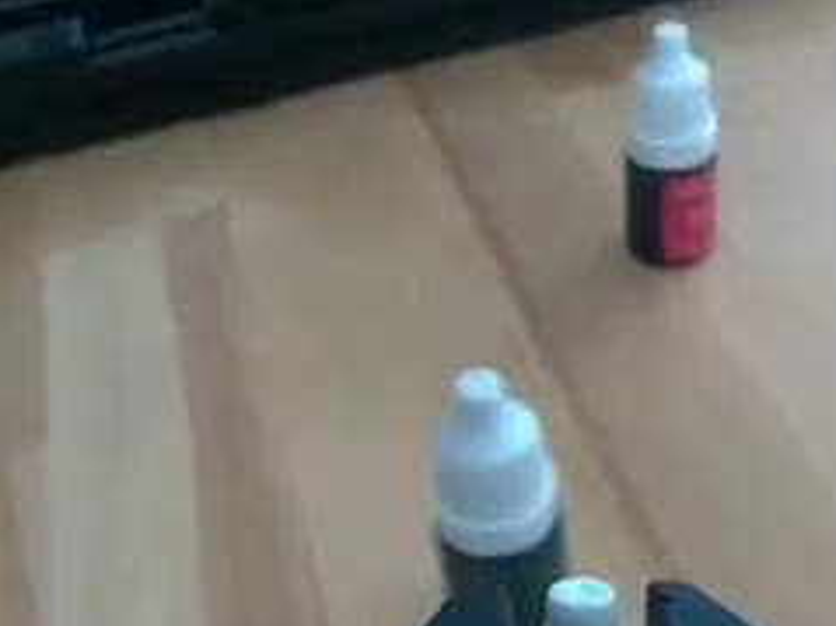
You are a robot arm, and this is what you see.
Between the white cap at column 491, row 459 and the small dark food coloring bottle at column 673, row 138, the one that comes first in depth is the white cap.
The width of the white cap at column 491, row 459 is 15 mm.
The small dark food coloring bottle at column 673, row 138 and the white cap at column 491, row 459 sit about 97 mm from each other.
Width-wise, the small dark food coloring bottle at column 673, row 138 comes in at 17 mm.
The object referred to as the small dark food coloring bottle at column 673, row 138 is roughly 48 mm long.
